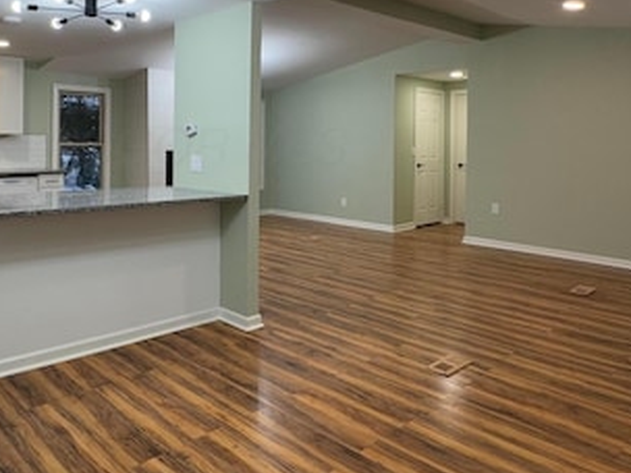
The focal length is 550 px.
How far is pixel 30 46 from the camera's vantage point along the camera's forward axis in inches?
205

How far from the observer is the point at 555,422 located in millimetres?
3055

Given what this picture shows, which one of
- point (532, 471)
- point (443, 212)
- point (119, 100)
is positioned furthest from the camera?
point (443, 212)

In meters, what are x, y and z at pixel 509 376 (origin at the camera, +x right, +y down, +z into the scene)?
(1.03, 0.74, 3.55)

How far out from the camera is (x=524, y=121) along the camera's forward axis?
690 centimetres

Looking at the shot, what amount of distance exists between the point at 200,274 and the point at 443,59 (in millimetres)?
4993

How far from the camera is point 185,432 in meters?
2.62

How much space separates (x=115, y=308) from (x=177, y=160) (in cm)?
138

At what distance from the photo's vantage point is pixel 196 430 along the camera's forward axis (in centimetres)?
265

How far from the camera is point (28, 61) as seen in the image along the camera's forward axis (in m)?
6.02

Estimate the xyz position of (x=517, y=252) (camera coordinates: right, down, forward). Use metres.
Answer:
(2.26, 0.09, 7.12)

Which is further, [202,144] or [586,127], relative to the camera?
[586,127]

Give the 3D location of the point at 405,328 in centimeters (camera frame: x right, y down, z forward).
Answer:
(58, 61, 426)

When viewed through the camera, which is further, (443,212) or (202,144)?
(443,212)

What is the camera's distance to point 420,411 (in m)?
3.04

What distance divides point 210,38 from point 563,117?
173 inches

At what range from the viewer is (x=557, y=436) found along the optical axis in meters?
2.92

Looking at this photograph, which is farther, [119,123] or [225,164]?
[119,123]

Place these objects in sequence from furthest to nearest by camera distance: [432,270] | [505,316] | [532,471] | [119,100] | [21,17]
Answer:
[119,100] > [432,270] > [505,316] > [21,17] > [532,471]

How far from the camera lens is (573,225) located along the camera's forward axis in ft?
22.1

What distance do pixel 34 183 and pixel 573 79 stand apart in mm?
6145

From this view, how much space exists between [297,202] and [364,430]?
651 cm

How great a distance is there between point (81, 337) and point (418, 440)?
1970 mm
